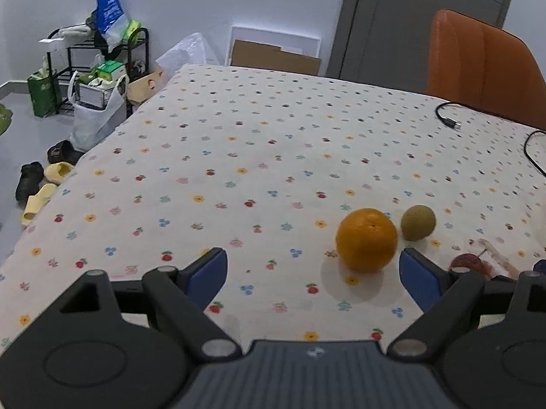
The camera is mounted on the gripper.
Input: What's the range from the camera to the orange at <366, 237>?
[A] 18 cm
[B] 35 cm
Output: [A] 18 cm
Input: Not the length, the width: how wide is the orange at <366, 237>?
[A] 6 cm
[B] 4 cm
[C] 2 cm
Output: [B] 4 cm
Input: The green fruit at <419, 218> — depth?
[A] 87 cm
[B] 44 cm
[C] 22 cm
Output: [C] 22 cm
